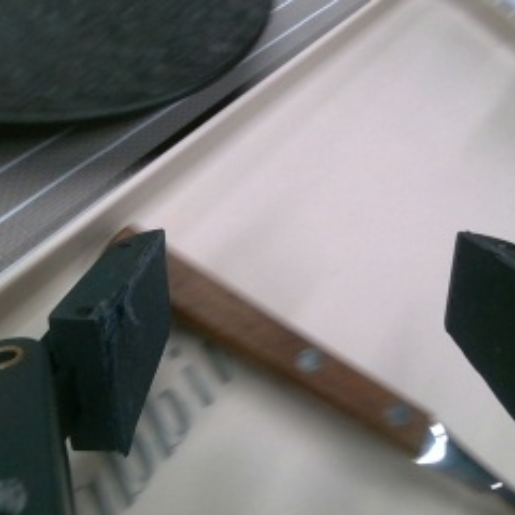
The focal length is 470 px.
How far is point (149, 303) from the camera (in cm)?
8.4
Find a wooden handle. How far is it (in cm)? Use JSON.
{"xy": [213, 312], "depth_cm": 12.4}
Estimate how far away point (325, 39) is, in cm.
19.6
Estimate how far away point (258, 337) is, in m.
0.12
